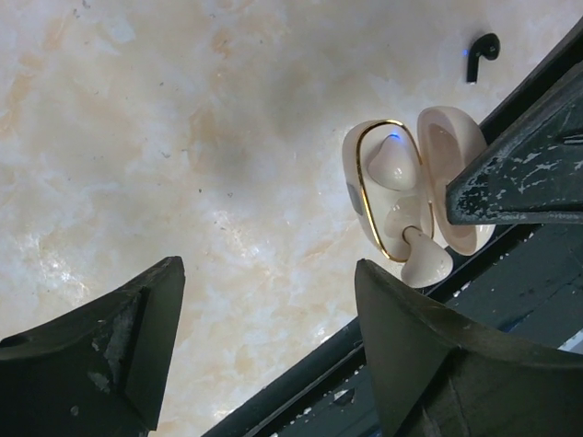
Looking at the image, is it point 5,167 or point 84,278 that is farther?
point 84,278

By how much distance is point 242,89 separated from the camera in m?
0.237

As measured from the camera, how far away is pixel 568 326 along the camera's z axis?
1.174ft

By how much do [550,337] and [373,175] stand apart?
0.315 m

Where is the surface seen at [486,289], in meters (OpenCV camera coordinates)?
(0.156, 0.057, 0.328)

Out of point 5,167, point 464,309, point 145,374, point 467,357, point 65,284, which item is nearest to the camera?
point 467,357

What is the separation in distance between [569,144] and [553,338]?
31.3 centimetres

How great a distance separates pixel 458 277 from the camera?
324mm

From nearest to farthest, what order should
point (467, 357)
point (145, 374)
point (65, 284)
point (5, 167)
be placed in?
point (467, 357), point (145, 374), point (5, 167), point (65, 284)

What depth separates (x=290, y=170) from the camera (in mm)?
259

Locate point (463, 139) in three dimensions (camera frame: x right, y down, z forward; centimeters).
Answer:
(5.3, -2.4, 12.6)

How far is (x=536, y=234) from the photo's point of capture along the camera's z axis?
0.327m

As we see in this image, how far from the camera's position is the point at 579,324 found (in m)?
0.361

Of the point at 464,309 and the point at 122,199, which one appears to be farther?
the point at 464,309

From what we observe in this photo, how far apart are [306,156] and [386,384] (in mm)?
173

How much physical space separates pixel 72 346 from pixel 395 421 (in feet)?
0.260

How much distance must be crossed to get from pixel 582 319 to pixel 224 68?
1.200 feet

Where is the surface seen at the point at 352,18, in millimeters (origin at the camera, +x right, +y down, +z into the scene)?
(37, -122, 244)

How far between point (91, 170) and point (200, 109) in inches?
2.88

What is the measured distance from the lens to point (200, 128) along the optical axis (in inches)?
9.28

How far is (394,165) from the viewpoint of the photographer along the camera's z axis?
0.135 metres

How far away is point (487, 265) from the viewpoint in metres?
0.325

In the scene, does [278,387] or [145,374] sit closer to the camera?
[145,374]
